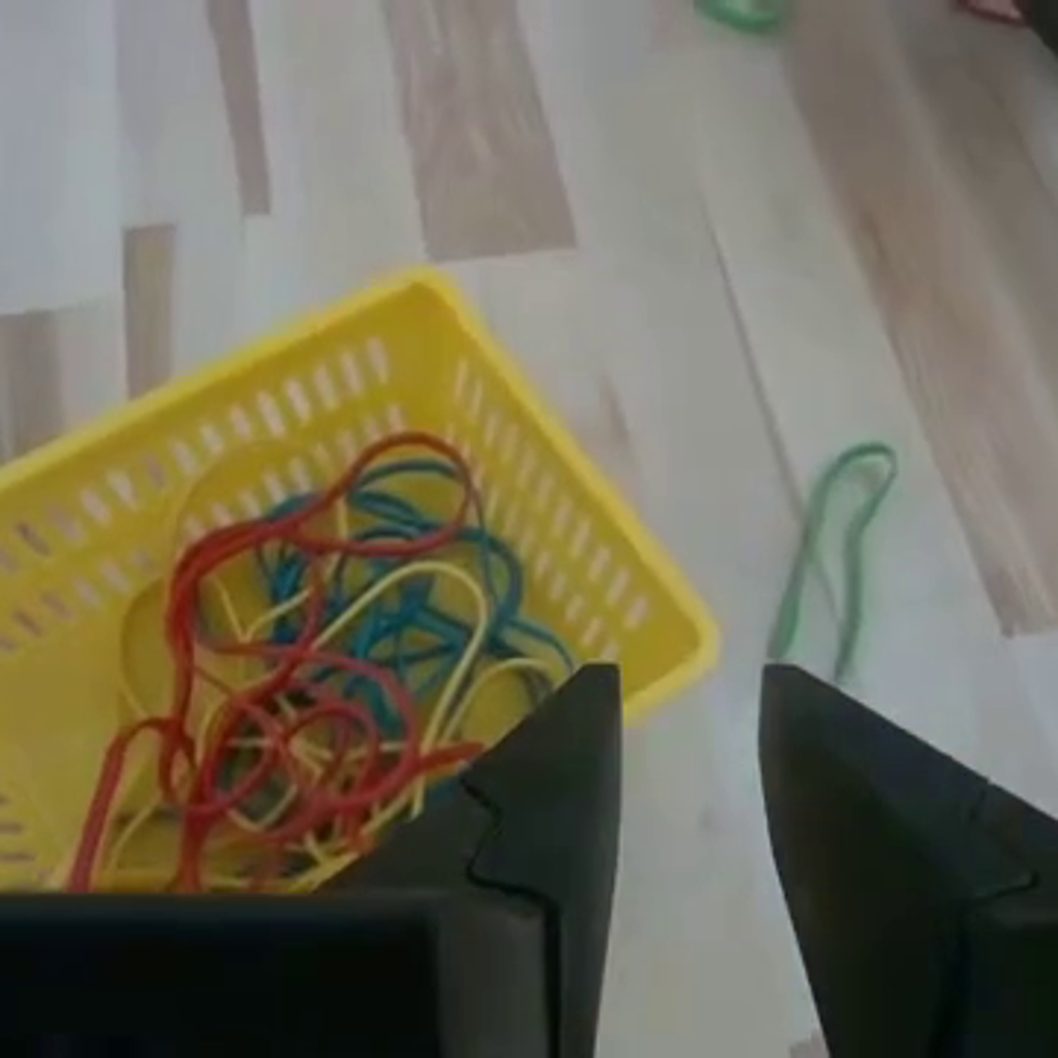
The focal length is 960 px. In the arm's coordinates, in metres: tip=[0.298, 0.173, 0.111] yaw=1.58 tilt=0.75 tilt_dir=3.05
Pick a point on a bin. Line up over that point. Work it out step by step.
Bin: pixel (16, 621)
Spot straight below the gripper: (597, 817)
Gap right in the picture ≈ -0.135 m
Gap up in the picture ≈ 0.038 m
Picture right, in the arm's axes = (cos(yaw), sin(yaw)) = (cos(1.58), sin(1.58)) = (-0.009, 1.000)
Picture up, in the arm's axes = (-sin(yaw), cos(yaw)) = (-1.000, -0.009)
Move = gap right * picture right + gap up * picture up = -0.135 * (-0.009, 1.000) + 0.038 * (-1.000, -0.009) = (-0.037, -0.135) m
Target = tip + move = (0.298, 0.173) + (-0.037, -0.135) = (0.261, 0.038) m
Length of the move = sqrt((-0.037)^2 + (-0.135)^2) = 0.140 m
Lined up before the move (within 0.02 m)? 0.140 >= 0.02, so no
